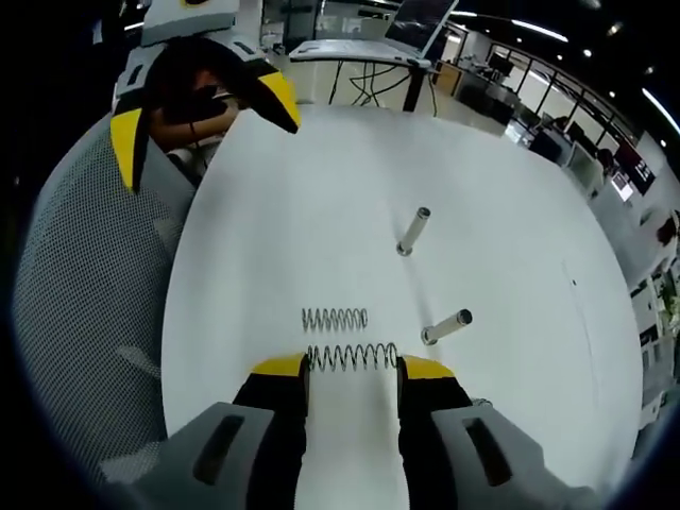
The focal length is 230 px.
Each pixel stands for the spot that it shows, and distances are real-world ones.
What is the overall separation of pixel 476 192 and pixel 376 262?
0.757 feet

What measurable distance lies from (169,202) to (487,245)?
403mm

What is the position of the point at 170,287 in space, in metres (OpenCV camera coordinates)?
(-0.181, 0.028, 0.174)

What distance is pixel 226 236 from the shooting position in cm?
21.3

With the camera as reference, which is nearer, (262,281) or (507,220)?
(262,281)

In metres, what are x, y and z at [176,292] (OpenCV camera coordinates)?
(-0.169, 0.033, 0.172)

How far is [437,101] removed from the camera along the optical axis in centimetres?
287.8

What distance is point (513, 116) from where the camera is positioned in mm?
3014

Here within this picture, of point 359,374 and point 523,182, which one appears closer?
point 359,374

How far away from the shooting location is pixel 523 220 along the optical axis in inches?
11.88

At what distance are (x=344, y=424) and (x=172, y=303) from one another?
18.9cm

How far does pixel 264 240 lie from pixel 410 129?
1.235 feet

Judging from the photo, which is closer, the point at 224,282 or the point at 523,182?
the point at 224,282

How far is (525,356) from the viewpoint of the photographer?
0.589ft

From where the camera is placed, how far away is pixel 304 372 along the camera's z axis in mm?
91

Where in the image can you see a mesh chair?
[97,320]

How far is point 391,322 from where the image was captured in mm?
188

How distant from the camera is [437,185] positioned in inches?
11.88
